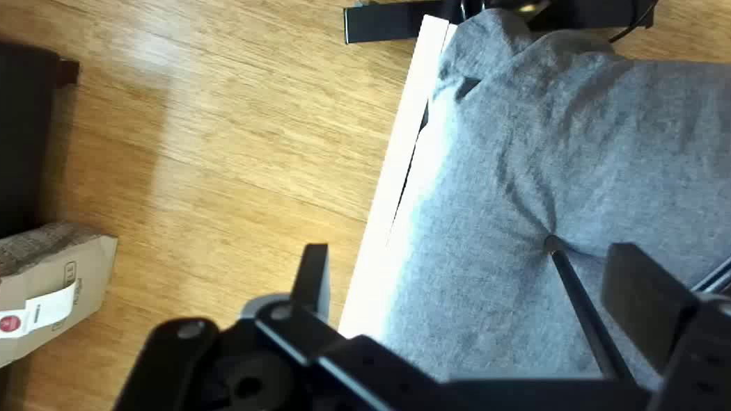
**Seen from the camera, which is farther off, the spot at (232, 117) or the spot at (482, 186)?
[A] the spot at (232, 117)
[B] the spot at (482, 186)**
A

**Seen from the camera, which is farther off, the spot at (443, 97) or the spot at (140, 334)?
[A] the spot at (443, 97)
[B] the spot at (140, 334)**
B

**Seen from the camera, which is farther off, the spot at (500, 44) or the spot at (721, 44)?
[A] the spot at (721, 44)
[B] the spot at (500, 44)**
A

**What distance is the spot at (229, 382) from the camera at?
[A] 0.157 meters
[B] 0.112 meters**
B

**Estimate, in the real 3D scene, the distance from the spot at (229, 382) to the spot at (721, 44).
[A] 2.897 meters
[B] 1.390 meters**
B

